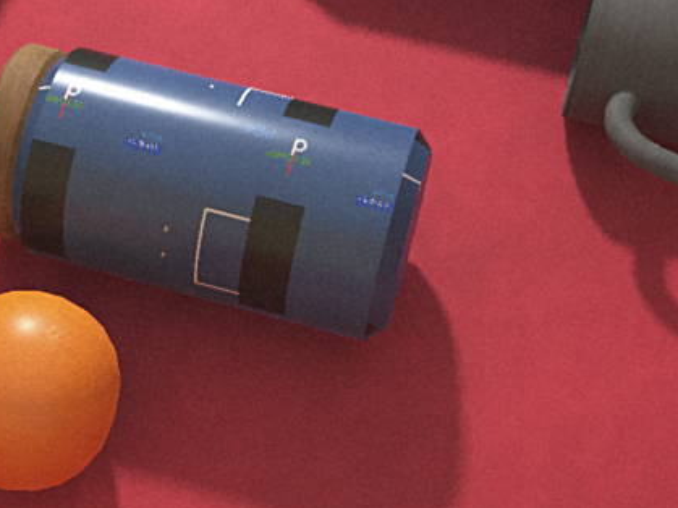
Of the jar near (201, 186) and pixel (254, 62), the more remote from the camera is pixel (254, 62).
A straight line from the jar near (201, 186) to pixel (178, 448) would be 91 millimeters long.
Out of pixel (557, 139) and pixel (366, 264), closest to the camera is pixel (366, 264).
Between pixel (505, 505) and pixel (332, 314), the distance is 86 millimeters.
